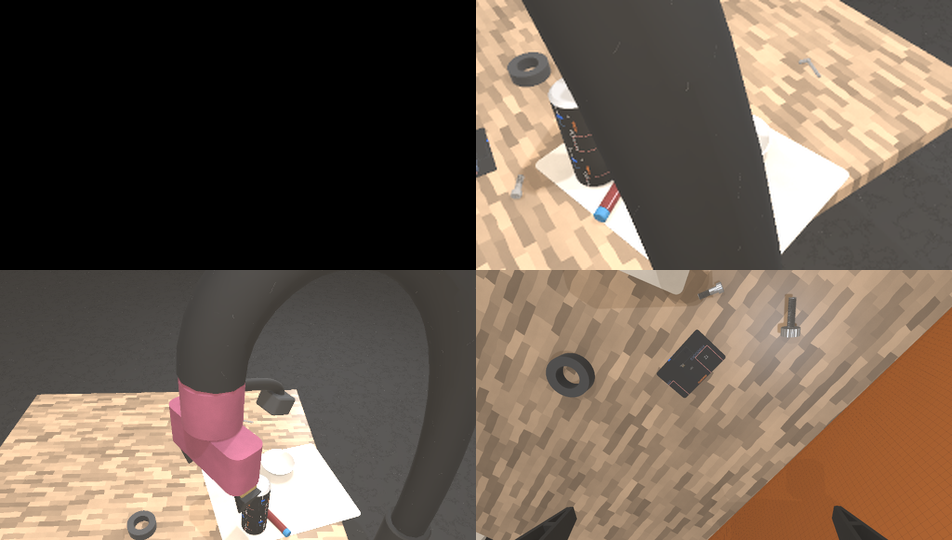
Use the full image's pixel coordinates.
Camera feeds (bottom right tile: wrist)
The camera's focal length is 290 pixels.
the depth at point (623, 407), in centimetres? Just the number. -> 42.5
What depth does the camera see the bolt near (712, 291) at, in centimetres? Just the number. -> 34.3
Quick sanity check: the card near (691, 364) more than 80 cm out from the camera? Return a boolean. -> false
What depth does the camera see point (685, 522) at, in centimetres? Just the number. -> 51.8
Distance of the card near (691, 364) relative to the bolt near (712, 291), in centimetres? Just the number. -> 9.8
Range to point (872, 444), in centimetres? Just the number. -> 45.0
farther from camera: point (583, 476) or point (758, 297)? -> point (583, 476)
